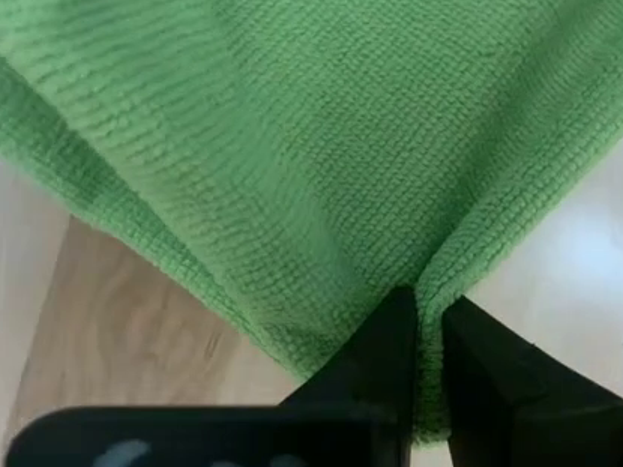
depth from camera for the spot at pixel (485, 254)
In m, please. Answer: 0.102 m
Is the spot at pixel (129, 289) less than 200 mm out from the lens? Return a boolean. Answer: True
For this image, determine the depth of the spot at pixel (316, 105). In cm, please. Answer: 11.9 cm
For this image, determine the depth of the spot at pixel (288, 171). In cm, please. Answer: 11.8 cm
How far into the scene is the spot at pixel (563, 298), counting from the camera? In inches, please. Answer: 5.9 in
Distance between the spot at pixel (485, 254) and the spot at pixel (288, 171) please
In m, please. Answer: 0.050 m
